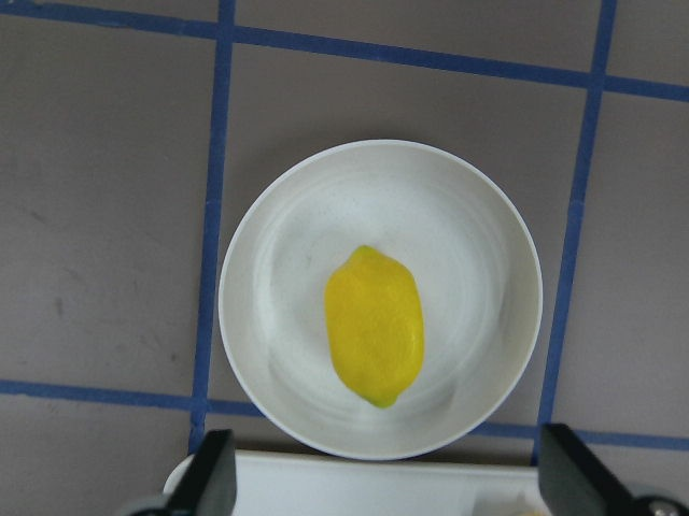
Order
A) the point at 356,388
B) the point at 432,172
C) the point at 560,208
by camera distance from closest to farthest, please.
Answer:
the point at 356,388 → the point at 432,172 → the point at 560,208

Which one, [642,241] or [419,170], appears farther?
[642,241]

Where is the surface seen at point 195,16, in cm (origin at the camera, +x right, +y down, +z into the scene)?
(-9.4, -14.4, 30.0)

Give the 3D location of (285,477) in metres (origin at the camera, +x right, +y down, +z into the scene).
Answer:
(-0.045, 0.155, 0.344)

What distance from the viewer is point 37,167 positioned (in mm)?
308

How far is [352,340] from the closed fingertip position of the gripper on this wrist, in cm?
11.7

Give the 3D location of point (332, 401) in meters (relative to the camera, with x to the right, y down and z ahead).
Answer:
(-0.013, 0.099, 0.333)

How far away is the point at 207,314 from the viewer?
327mm

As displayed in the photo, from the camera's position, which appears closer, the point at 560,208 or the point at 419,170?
the point at 419,170

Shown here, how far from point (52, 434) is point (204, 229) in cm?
17.5

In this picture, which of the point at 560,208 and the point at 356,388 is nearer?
the point at 356,388

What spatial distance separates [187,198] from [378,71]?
0.472 ft

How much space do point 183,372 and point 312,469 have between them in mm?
111

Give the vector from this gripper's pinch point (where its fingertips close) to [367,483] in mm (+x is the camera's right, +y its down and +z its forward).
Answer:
(1, 100, 188)

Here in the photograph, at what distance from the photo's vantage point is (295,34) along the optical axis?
30.4 centimetres

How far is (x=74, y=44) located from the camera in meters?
0.30

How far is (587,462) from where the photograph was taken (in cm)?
12.1

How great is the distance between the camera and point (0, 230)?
12.30 inches

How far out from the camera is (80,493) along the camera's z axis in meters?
0.34

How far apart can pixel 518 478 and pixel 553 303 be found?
0.13 metres

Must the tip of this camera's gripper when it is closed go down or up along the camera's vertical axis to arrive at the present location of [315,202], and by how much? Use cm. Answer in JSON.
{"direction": "up", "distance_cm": 9.3}

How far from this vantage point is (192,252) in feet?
1.05

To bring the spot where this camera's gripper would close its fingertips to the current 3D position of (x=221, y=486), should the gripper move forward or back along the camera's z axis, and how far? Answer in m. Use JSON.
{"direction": "back", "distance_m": 0.030}

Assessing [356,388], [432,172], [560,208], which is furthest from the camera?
[560,208]

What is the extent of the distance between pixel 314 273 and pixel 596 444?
0.774ft

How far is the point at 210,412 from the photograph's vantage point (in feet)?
1.10

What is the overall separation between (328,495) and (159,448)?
0.395 feet
